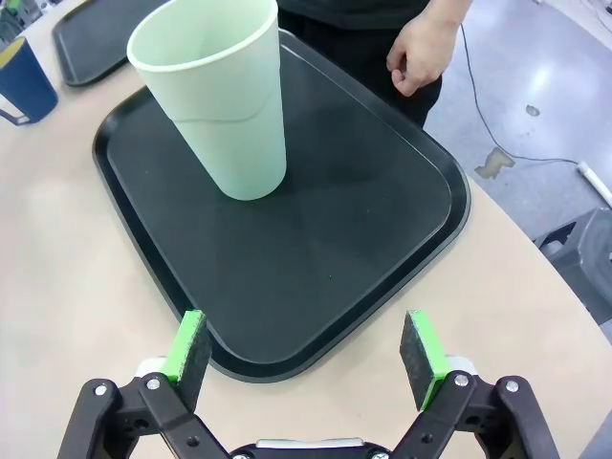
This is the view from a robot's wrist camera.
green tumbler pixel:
(215, 106)
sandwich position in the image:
not found
